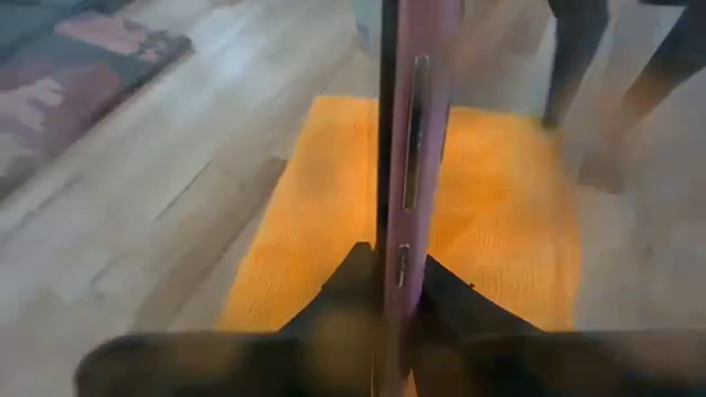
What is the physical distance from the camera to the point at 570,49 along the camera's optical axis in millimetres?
186

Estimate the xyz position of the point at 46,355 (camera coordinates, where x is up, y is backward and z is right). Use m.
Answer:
(-0.079, -0.182, -0.159)

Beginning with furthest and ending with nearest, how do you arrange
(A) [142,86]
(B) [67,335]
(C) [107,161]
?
(A) [142,86] → (C) [107,161] → (B) [67,335]

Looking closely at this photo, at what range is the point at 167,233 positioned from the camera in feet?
0.719

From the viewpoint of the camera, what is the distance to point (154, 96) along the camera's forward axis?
31.0cm

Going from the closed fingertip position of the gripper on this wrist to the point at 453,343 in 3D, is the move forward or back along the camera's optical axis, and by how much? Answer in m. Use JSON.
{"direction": "back", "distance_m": 0.052}

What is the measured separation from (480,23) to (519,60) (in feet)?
0.207

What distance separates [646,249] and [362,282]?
0.172 m

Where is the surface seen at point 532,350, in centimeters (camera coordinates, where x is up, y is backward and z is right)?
(-1.6, -3.8, 1.9)

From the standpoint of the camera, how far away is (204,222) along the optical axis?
221mm

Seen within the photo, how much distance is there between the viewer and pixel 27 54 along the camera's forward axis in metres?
0.359

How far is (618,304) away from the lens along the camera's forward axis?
16.0 cm

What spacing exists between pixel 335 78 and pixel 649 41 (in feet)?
0.792

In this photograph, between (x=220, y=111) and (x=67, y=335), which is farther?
(x=220, y=111)

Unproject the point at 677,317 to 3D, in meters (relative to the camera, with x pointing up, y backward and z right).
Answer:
(-0.050, -0.154, 0.141)

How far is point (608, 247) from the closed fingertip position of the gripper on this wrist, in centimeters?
13.5

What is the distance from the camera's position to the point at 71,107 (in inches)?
12.04

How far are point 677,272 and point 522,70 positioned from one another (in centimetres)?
16.9

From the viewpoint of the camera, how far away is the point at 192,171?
0.248m

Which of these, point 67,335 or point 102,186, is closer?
point 67,335

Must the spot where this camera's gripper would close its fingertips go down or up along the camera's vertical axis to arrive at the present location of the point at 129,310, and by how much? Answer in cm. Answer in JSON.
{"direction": "down", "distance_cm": 4.0}

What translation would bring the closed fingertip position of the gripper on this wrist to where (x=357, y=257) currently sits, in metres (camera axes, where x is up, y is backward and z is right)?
(0.004, 0.016, -0.010)

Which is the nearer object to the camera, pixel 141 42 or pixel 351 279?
pixel 351 279

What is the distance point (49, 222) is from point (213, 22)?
0.841ft

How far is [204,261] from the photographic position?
204 millimetres

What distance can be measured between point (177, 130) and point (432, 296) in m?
0.269

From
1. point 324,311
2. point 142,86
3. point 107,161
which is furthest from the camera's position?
point 142,86
